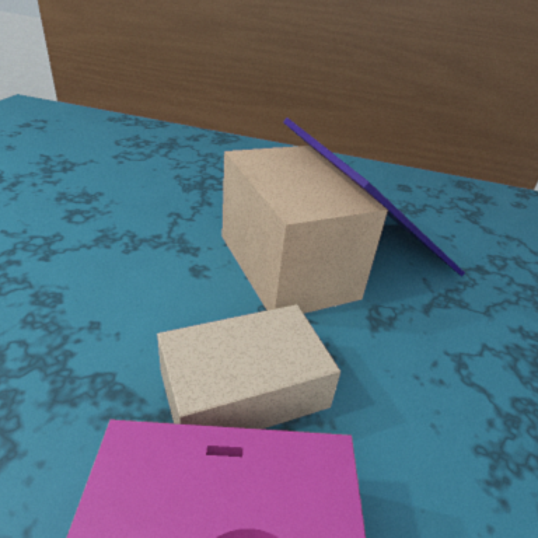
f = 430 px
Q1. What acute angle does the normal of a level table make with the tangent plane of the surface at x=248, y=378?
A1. 90°

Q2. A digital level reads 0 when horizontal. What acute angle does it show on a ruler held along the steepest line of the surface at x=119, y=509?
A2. 0°

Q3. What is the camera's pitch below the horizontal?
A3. 37°

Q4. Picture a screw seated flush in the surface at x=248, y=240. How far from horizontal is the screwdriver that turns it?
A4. 0°

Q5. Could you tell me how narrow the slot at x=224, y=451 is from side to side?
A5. 0.4 cm

